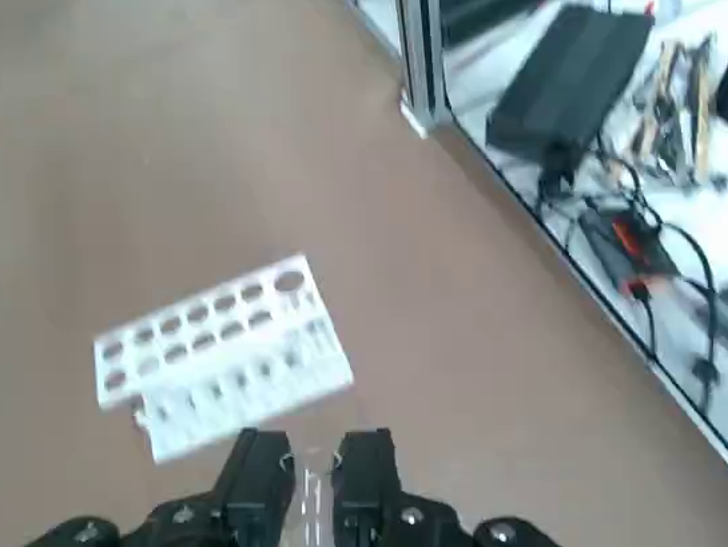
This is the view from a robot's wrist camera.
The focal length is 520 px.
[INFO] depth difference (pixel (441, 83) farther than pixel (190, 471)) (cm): 19
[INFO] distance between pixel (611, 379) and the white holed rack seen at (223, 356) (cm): 36
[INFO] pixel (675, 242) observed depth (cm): 55
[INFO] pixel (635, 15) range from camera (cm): 69
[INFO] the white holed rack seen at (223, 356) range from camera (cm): 46
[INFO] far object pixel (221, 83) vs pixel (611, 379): pixel (221, 83)
